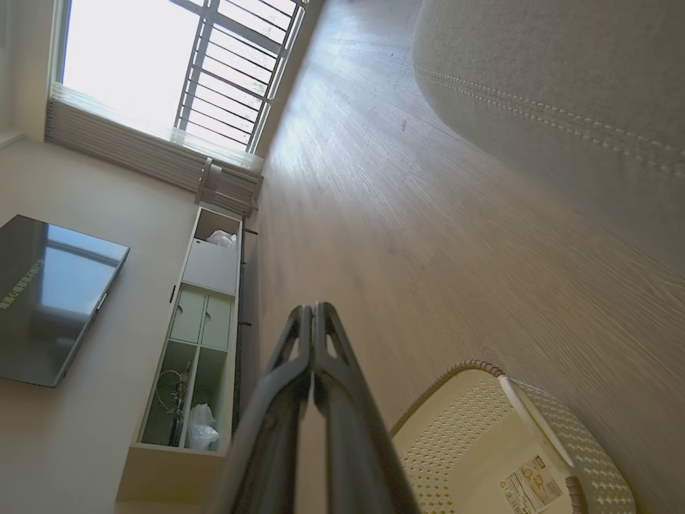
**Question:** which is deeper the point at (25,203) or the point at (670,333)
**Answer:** point at (25,203)

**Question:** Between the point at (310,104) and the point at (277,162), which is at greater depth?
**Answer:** point at (277,162)

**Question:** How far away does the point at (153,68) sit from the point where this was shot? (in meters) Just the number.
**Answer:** 3.18

